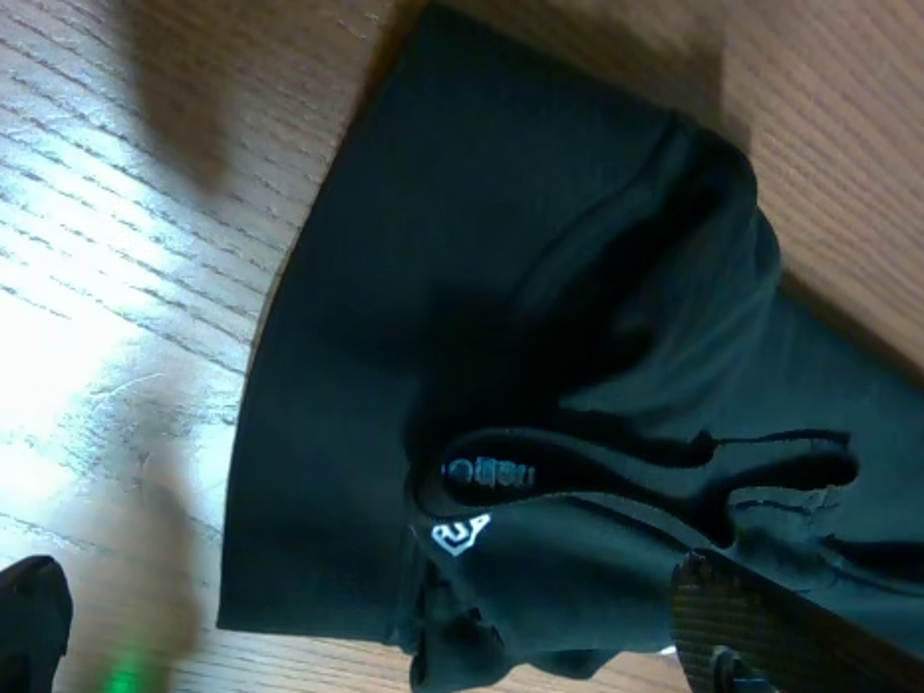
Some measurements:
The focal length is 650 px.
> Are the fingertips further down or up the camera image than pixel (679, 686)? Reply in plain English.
The fingertips are further up in the camera image.
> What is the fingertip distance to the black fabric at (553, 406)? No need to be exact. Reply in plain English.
The gap between the jaw tips and the black fabric at (553, 406) is about 9 centimeters.
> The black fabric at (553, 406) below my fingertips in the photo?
No.
